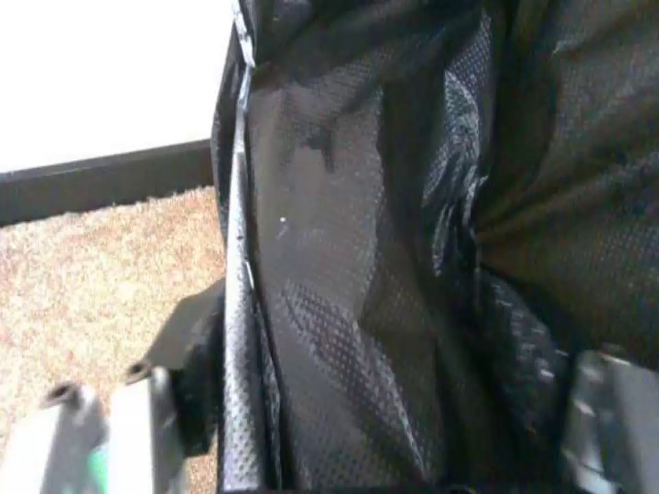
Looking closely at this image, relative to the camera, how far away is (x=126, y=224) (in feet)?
1.28

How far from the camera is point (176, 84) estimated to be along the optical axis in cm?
33.6

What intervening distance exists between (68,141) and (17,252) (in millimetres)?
112

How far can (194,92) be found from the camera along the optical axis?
13.72 inches

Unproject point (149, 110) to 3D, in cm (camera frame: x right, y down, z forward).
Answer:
(-18.5, -11.0, 34.4)

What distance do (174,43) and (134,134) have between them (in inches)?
3.71

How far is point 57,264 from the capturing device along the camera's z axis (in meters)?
0.36

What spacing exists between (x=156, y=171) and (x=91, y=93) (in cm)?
9.1

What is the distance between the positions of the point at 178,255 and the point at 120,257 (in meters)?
0.06

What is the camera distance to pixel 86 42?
11.18 inches

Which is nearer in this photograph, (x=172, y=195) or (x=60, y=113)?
(x=60, y=113)

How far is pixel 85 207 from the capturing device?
386 millimetres

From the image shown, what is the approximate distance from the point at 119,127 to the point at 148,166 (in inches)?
1.80

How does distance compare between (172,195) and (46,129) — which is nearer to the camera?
(46,129)

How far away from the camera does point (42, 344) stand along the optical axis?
325mm

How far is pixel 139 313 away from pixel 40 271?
0.11m

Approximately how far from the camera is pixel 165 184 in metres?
0.40

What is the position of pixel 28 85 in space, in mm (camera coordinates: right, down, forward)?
(-265, -111, 293)

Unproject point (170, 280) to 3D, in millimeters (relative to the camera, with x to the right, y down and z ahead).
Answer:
(-176, 24, 371)

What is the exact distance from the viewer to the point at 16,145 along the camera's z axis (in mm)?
322
